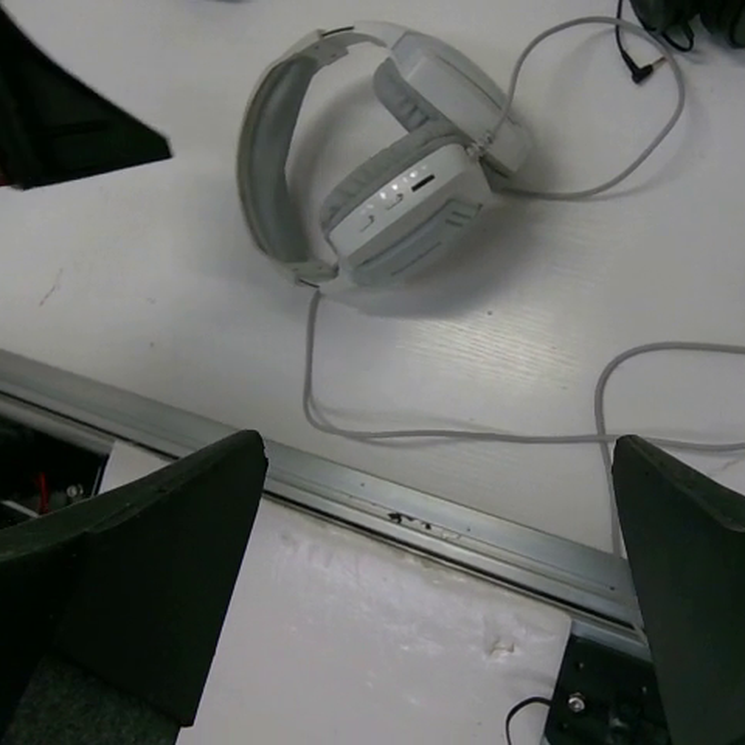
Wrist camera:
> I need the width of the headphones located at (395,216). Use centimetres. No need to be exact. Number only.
20
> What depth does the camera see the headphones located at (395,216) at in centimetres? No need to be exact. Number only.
34
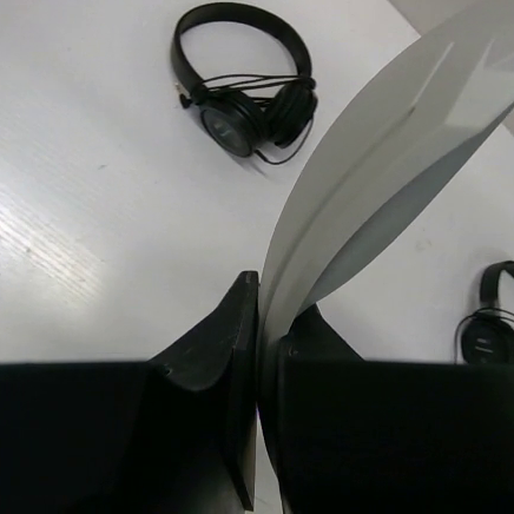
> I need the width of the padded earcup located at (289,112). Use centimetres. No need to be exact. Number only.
4
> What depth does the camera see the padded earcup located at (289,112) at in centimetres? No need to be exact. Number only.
45
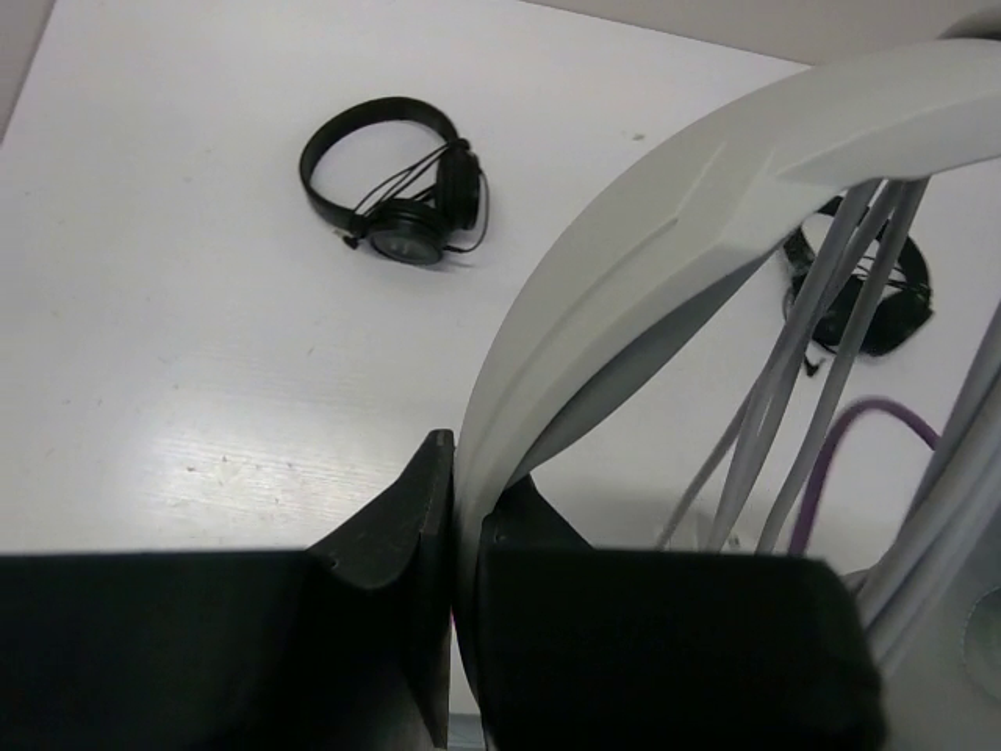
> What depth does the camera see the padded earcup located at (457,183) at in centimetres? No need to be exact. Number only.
51
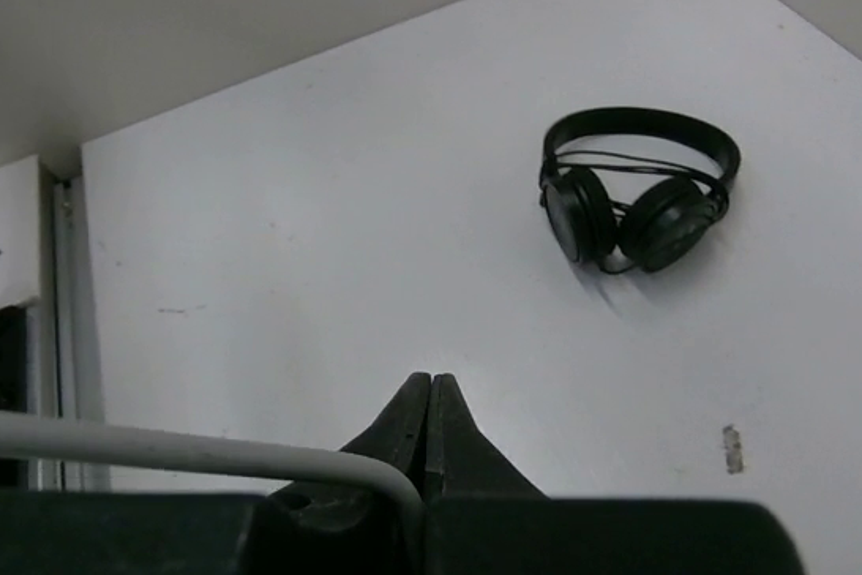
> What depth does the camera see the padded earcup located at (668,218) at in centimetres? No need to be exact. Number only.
41
